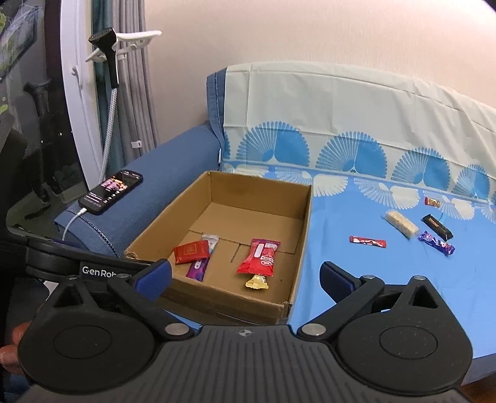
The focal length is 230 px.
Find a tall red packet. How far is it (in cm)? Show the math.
Pixel: (193, 251)
Endpoints: (174, 256), (208, 247)
Apparent size = sqrt((208 - 174)**2 + (256 - 247)**2) = 35 px
Physical size ~ 7.5 cm
Depth = focal length * physical size / apparent size = 230 * 7.5 / 35 = 49.3 cm
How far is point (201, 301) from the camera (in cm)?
32.8
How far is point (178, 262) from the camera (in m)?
0.45
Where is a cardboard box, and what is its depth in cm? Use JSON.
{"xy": [238, 209], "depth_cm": 63.4}
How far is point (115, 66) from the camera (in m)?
0.67
